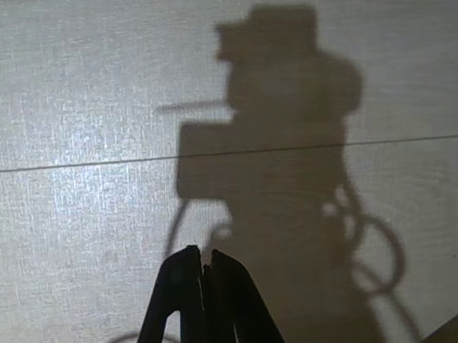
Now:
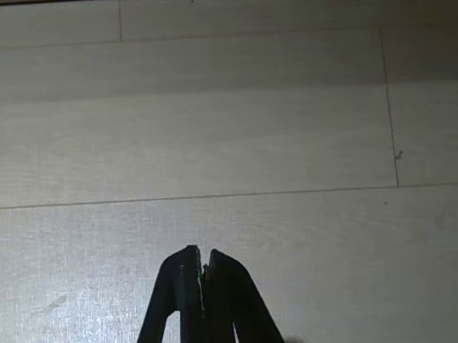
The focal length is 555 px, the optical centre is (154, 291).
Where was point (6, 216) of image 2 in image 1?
out of view
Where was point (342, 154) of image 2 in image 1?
[419, 85]
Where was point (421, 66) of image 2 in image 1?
out of view
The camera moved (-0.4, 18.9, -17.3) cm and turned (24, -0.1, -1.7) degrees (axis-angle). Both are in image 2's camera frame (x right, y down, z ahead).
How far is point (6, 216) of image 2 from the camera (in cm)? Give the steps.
Match in image 1: out of view, so can't triangulate
Depth by eye ≈ 62.7 cm
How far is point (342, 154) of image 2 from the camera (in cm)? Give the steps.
Match in image 1: (419, 85)
Lens distortion: small
With the camera's turn undone = (419, 85) rotated by (-24, 0.1, 1.7) degrees = (407, 334)
Shift in y = 334 - 154 = 180 px
Pixels from centre = 334 - 291 = 43 px
Depth = (focal length * move down - pixels from centre * move ahead) / shift = (555 * 18.9 - 43 * (-17.3)) / 180 = (10489.5 - (-743.9)) / 180 = 11233.4 / 180 = 62.4 cm
